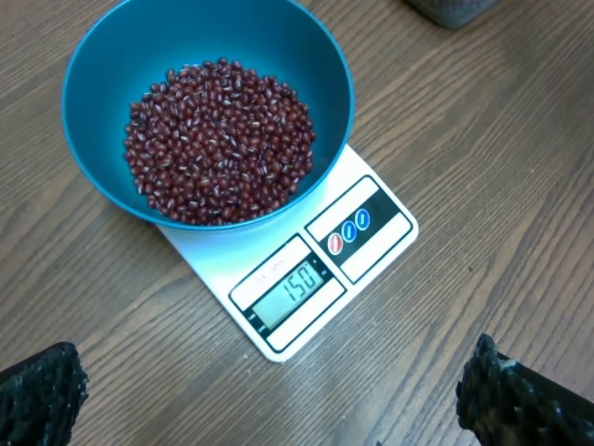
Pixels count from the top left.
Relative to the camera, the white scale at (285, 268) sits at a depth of 28.9cm.
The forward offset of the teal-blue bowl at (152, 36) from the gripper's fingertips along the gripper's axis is 23.0cm.
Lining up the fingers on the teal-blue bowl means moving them 8.7cm to the left and 6.7cm up.
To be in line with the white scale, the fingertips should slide 0.4cm to the right.
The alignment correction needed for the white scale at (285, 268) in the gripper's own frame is 0.4cm to the right and 8.3cm down.
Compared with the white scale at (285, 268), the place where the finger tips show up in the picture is lower.
